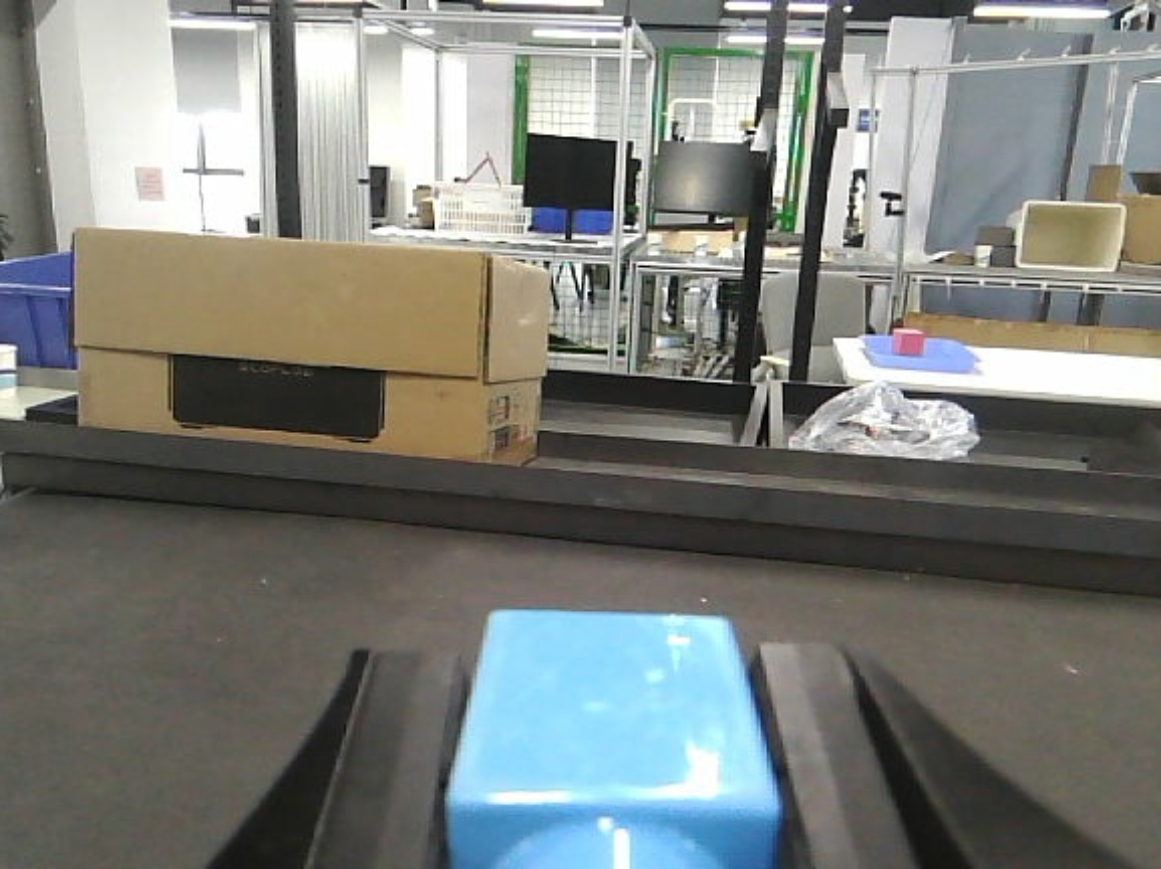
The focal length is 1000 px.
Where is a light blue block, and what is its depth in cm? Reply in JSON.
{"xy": [616, 705], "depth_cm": 9.9}
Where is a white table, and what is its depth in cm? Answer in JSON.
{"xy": [1049, 375], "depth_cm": 208.5}
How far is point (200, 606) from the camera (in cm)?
84.8
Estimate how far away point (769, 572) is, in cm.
95.3
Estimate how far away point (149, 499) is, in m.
1.09
